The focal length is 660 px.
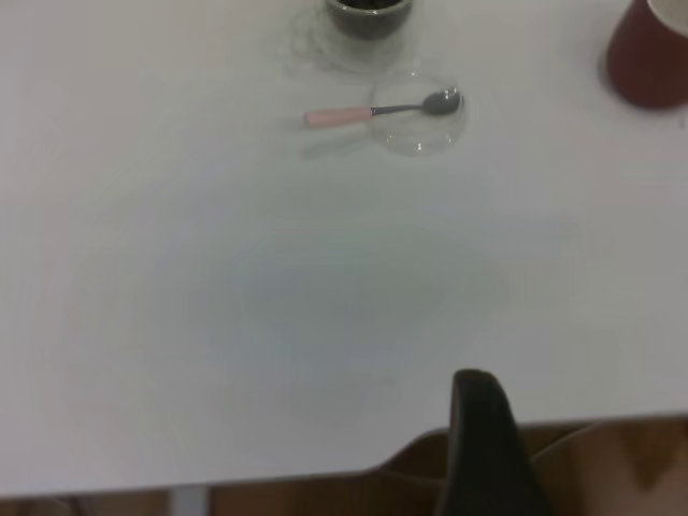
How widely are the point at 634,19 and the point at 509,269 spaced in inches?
8.74

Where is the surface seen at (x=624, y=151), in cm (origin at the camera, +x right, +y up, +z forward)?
(23.0, 9.7, 56.1)

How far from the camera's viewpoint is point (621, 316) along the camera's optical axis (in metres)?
0.500

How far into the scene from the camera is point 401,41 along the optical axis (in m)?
0.603

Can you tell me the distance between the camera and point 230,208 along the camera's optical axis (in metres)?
0.534

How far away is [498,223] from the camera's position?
0.532 meters

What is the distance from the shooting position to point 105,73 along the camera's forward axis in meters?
0.588

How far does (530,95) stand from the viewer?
1.917 feet

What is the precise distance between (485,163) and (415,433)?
0.234 m

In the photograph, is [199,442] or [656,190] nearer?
[199,442]

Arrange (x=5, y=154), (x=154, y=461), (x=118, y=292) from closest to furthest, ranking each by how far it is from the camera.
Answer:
1. (x=154, y=461)
2. (x=118, y=292)
3. (x=5, y=154)

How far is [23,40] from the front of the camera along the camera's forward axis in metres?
0.603

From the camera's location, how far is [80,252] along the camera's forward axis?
0.515 meters

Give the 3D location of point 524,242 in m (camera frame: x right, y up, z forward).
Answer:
(0.137, 0.019, 0.525)

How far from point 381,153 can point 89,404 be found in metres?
0.299

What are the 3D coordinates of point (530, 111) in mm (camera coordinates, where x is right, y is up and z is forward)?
(156, 135, 577)

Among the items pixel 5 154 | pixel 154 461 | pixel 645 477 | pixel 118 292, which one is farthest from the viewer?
pixel 645 477

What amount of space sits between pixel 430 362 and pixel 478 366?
3.5 centimetres

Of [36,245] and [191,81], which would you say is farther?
[191,81]

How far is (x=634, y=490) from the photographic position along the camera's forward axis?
1247 mm

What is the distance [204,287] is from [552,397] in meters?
0.269

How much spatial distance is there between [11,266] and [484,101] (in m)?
0.410

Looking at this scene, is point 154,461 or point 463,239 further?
point 463,239
